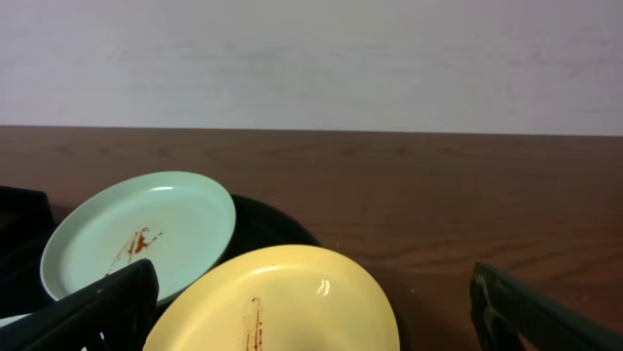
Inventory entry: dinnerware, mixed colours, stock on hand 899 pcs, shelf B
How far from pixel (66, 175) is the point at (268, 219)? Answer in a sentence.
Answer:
The straight-line distance between the point at (268, 219) and pixel (66, 175) is 35.2 cm.
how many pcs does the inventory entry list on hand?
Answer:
The entry lists 899 pcs on hand.
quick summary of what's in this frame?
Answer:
A pale green plate and a yellow plate, both with reddish-brown stains, sit in front of a brown wood-grain surface and a pale wall, with black gripper fingers at the edges.
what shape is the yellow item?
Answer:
round with a curved rim
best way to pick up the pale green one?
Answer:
by the rim, avoiding the stain
